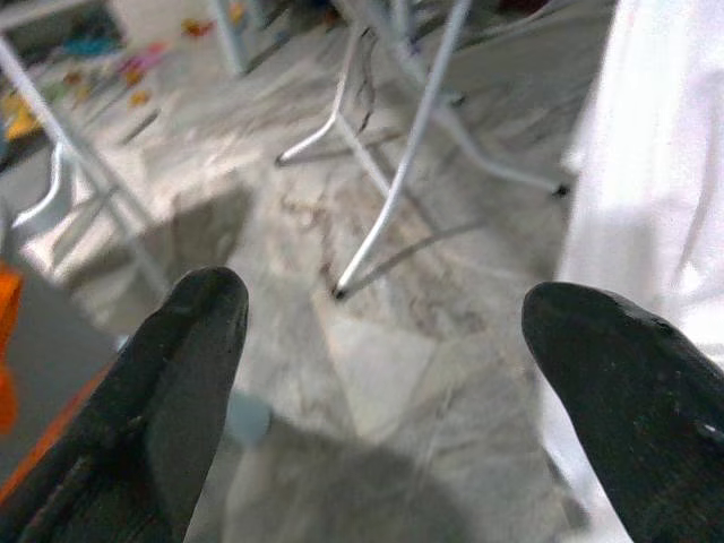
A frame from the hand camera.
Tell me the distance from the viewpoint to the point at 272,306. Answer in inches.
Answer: 40.0 inches
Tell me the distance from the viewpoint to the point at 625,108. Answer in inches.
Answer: 14.0 inches
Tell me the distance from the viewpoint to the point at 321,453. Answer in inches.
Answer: 32.3 inches
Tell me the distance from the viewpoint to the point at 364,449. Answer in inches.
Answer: 31.9 inches
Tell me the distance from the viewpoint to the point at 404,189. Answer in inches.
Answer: 46.2 inches
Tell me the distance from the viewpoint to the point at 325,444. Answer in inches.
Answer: 32.6 inches
